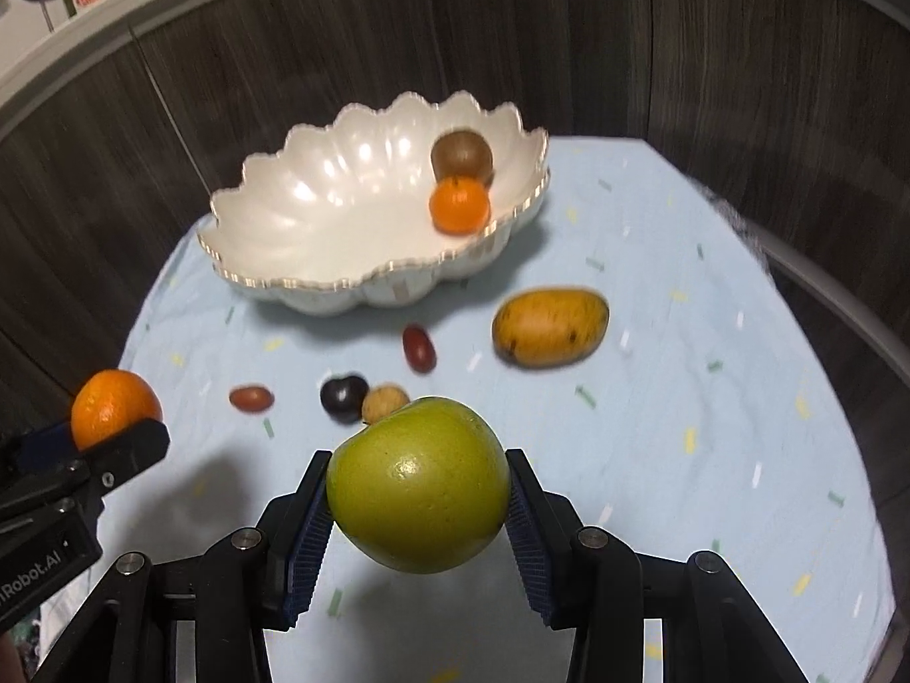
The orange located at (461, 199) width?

4.6 centimeters

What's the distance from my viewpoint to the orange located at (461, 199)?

28.8 centimeters

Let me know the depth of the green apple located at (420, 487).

8.4 centimeters

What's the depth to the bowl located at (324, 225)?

36.0 centimeters

